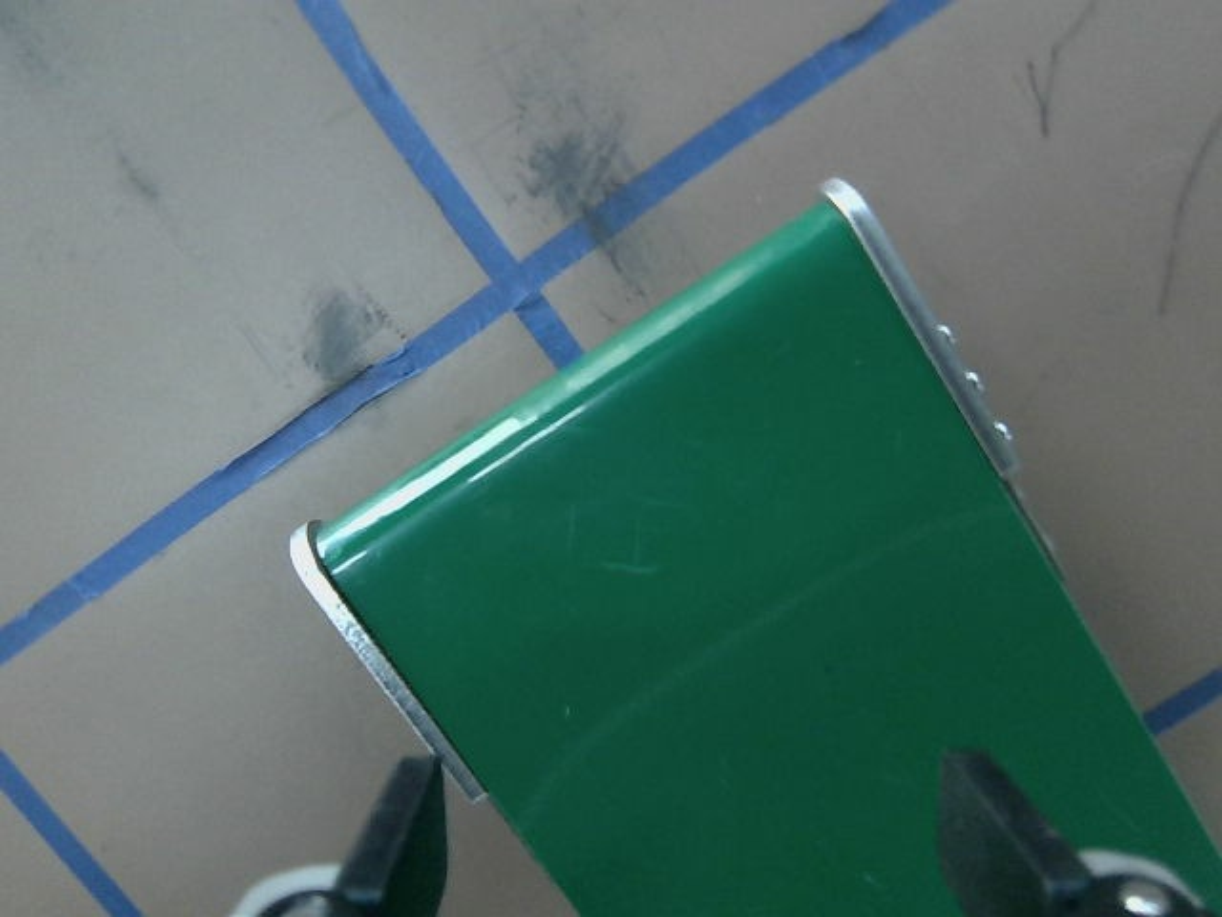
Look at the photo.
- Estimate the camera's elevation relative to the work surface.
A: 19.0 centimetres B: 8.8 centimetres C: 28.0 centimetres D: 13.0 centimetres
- C
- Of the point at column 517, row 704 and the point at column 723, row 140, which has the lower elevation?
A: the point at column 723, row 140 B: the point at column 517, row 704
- A
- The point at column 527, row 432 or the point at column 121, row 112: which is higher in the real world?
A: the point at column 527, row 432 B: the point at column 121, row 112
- A
